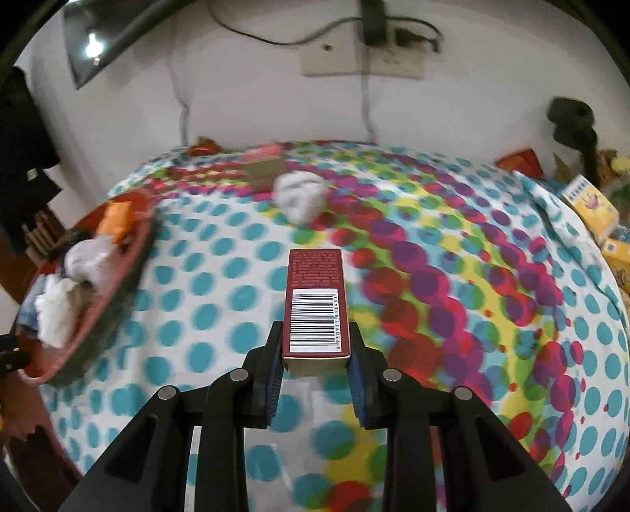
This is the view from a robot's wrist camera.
In this image, the depth of pixel (115, 232) is roughly 23 cm.
In this image, the depth of pixel (440, 236) is roughly 20 cm.
In this image, the depth of pixel (307, 131) is roughly 35 cm.
In this image, the depth of pixel (419, 156) is roughly 30 cm.
In this image, the depth of pixel (494, 153) is roughly 27 cm.
In this image, the depth of pixel (330, 159) is roughly 31 cm.
The distance separating pixel (242, 329) and pixel (115, 232) is roughly 23 cm.
